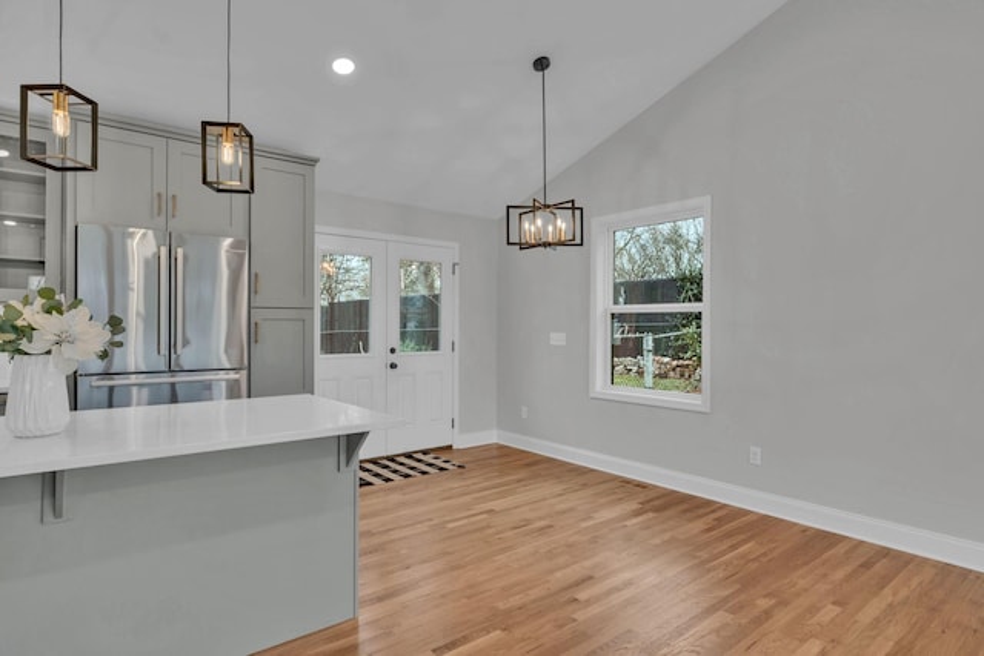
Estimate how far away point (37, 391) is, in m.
1.842
